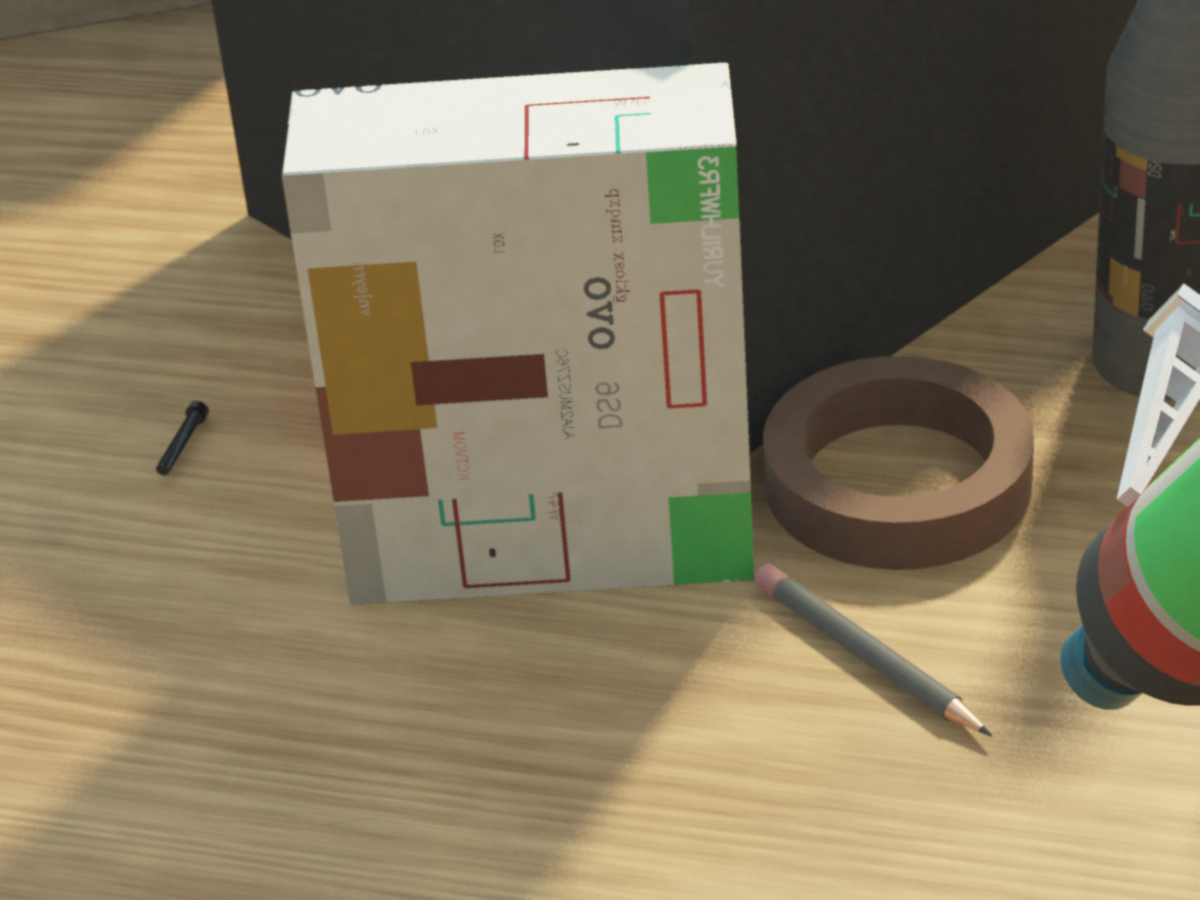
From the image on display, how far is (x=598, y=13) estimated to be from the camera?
106.6 cm

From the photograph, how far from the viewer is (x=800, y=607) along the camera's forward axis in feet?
3.555

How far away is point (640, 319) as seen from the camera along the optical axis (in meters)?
1.031

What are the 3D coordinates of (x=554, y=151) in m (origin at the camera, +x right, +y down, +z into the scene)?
(-0.016, -0.103, 0.990)

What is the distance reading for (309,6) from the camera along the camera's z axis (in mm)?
1210

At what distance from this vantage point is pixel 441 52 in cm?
115.4

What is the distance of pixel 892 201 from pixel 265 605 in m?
0.302

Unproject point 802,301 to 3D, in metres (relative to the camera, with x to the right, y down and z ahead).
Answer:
(0.082, -0.060, 1.153)

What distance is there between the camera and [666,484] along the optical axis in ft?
3.537

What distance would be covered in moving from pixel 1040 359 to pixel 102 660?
1.345 ft

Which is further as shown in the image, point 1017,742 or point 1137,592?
point 1017,742

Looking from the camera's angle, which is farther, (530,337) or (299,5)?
(299,5)

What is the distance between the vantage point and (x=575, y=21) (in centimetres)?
107.9

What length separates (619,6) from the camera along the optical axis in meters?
1.055

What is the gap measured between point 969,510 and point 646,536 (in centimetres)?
12.4

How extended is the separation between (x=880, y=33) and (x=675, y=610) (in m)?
0.238

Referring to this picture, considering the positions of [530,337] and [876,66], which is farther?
[876,66]
